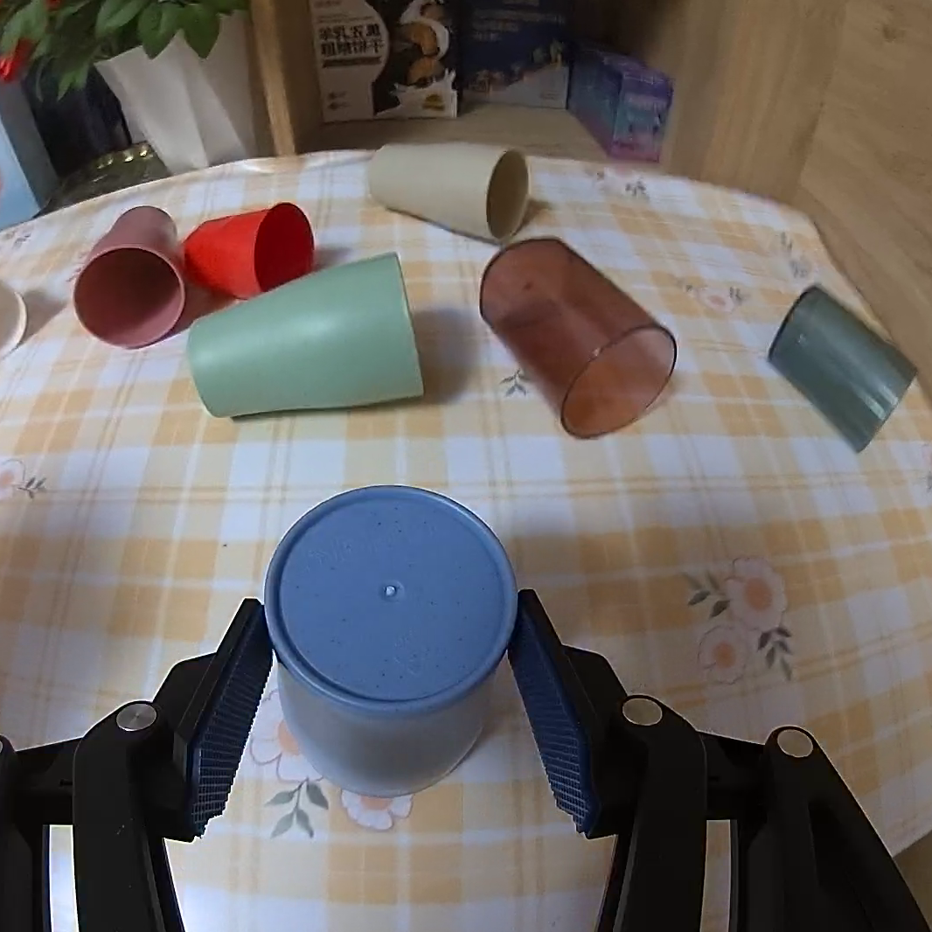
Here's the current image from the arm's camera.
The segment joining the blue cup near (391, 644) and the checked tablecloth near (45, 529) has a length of 23 centimetres.
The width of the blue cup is 5 centimetres.
